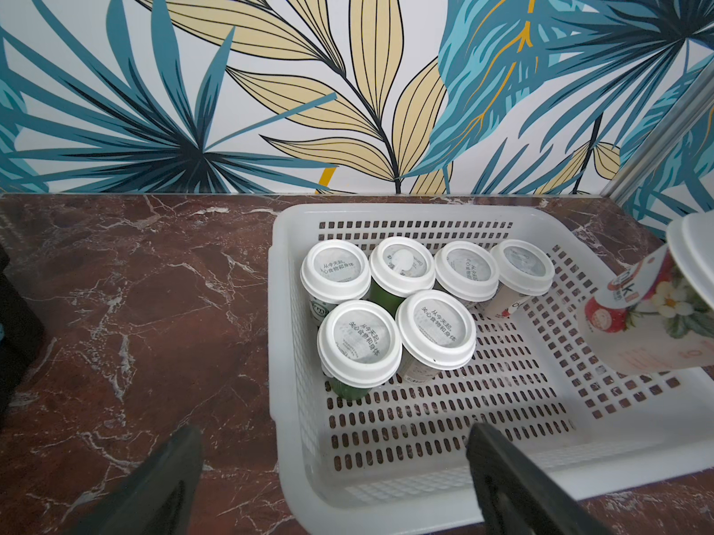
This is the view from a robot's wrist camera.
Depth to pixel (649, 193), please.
approximately 70.2 centimetres
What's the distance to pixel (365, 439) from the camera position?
approximately 27.8 centimetres
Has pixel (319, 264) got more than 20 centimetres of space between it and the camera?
yes
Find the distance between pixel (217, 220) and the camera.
approximately 43.3 centimetres
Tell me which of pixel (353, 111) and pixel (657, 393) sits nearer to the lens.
pixel (657, 393)
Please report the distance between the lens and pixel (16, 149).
approximately 38.3 centimetres
